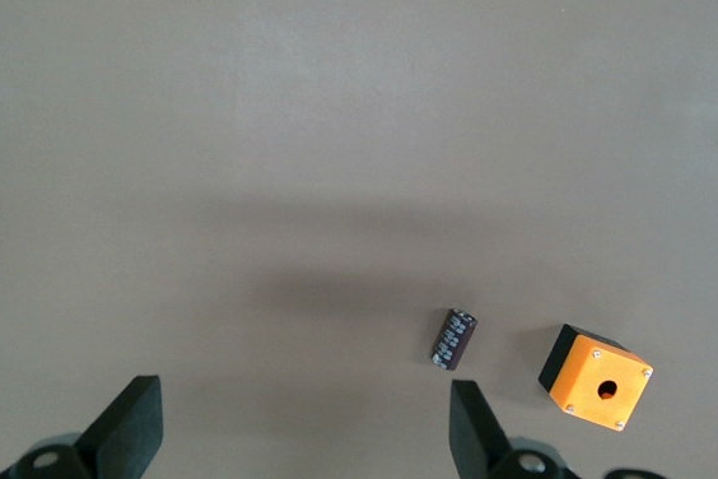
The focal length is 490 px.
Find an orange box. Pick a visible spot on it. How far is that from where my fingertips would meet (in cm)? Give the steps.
Where the fingertips would meet: pixel (310, 391), depth ≈ 16.4 cm
Orange box: pixel (595, 380), depth ≈ 51.6 cm
Forward = object depth − fingertip depth = 51.6 − 16.4 = 35.2 cm
Right of the fingertips ≈ 27.7 cm
Down from the fingertips ≈ 11.8 cm
Straight-line distance = √(forward² + right² + down²) = √(35.2² + 27.7² + 11.8²) = 46.3 cm
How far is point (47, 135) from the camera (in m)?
0.512
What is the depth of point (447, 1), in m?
0.502
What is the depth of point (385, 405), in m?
0.578
